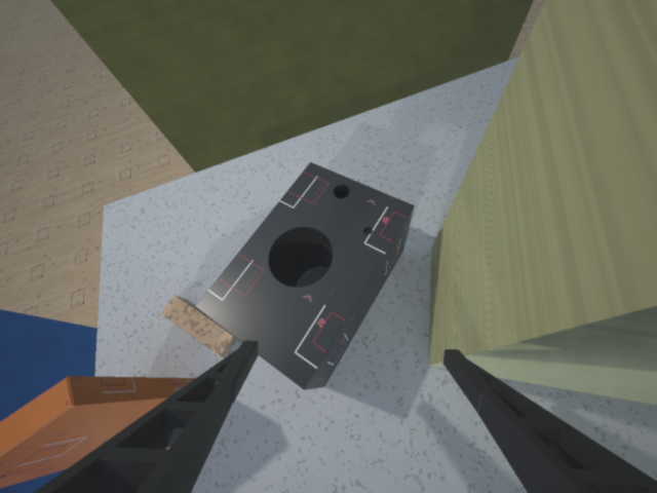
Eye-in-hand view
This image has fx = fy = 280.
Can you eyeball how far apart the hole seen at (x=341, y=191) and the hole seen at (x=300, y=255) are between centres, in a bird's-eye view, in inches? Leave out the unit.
2.2

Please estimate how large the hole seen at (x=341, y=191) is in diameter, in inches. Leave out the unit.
0.5

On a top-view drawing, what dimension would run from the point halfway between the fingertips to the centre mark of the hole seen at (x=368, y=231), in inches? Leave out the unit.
3.1

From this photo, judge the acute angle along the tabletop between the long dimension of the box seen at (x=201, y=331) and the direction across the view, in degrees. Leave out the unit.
30

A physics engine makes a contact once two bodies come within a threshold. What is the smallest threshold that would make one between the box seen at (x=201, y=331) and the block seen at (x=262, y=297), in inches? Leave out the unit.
0.3

